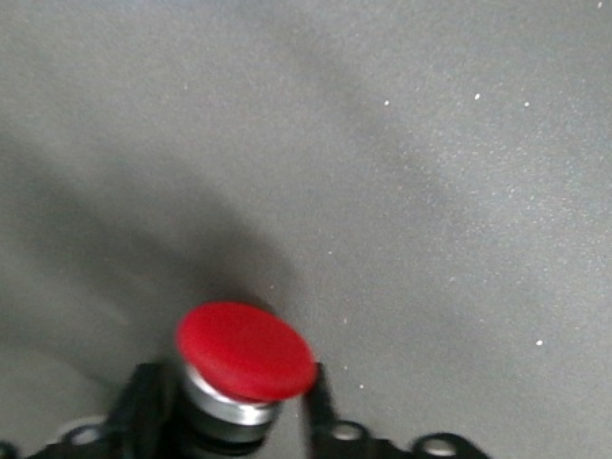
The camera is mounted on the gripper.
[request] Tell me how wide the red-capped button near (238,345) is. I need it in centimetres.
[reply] 3.7 centimetres.
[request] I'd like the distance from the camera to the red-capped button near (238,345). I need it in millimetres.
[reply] 139 millimetres.
